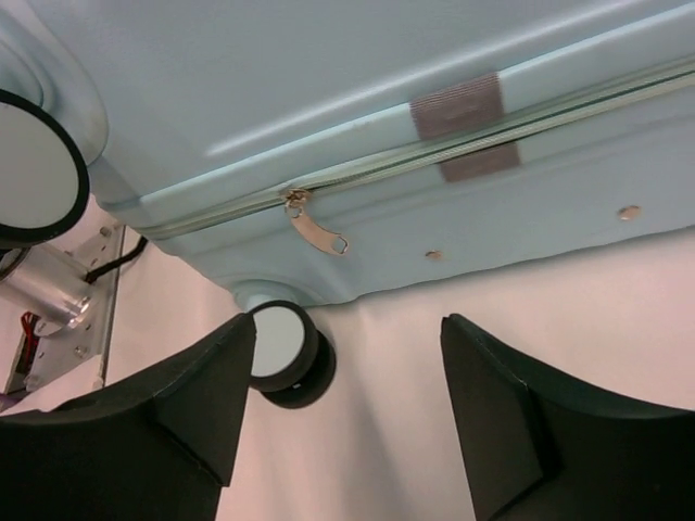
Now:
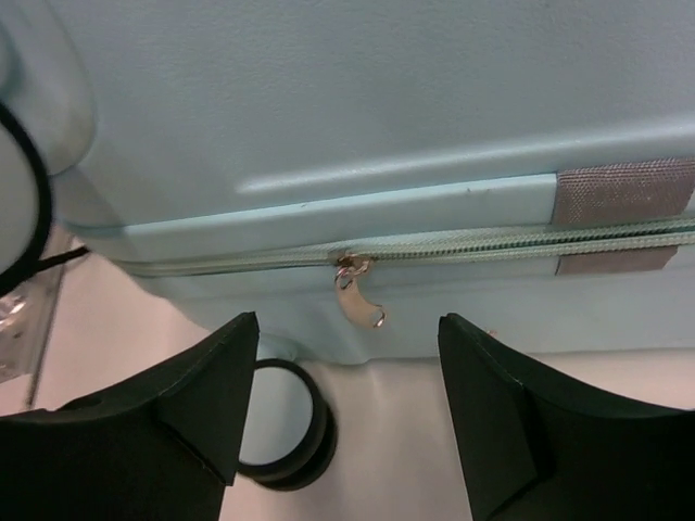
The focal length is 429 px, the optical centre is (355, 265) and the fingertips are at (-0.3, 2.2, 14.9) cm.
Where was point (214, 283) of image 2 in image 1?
[209, 236]
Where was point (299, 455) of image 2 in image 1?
[295, 369]
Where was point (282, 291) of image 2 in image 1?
[260, 234]
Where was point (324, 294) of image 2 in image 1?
[291, 232]
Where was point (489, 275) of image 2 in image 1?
[400, 192]
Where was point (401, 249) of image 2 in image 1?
[324, 178]
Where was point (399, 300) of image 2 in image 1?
[351, 229]
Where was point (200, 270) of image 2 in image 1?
[196, 225]
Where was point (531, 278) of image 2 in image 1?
[432, 190]
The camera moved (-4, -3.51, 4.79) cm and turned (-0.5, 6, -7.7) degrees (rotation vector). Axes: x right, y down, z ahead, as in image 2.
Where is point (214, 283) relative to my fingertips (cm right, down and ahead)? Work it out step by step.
In image 1: (209, 236)
Lens distortion: small
Corrected for the turn = (209, 236) rotated by (0.5, -6, 7.7) degrees = (163, 208)
Parallax in y = 208 − 283 = -75 px
Pixels from centre = 208 − 265 = -57 px
Depth = (focal length × move down − pixels from centre × move ahead) / parallax = (429 × (-3.51) − (-57) × 4.79) / (-75) = (-1505.79 − (-273.03)) / (-75) = -1232.76 / (-75) = 16.4 cm
Right of the camera = (x − centre x) × depth / focal length = (214 − 355) × 16.4 / 429 = -5.4 cm
Down from the camera = (y − centre y) × depth / focal length = (283 − 265) × 16.4 / 429 = 0.7 cm
From the fingertips = (right, down, depth) − fingertips = (-5.4, 0.7, 16.4) − (-0.3, 2.2, 14.9) = (-5.1, -1.5, 1.5) cm
Between the fingers? no
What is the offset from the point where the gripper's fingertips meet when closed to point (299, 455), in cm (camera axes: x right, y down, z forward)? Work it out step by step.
In image 1: (295, 369)
Lens distortion: small
Corrected for the turn = (295, 369) rotated by (0.5, -6, 7.7) degrees = (235, 355)
Parallax in y = 355 − 455 = -100 px
Pixels from centre = 355 − 265 = 90 px
Depth = (focal length × move down − pixels from centre × move ahead) / parallax = (429 × (-3.51) − 90 × 4.79) / (-100) = (-1505.79 − 431.1) / (-100) = -1936.89 / (-100) = 19.4 cm
Right of the camera = (x − centre x) × depth / focal length = (299 − 355) × 19.4 / 429 = -2.5 cm
Down from the camera = (y − centre y) × depth / focal length = (455 − 265) × 19.4 / 429 = 8.6 cm
From the fingertips = (right, down, depth) − fingertips = (-2.5, 8.6, 19.4) − (-0.3, 2.2, 14.9) = (-2.2, 6.4, 4.5) cm
Between the fingers? no
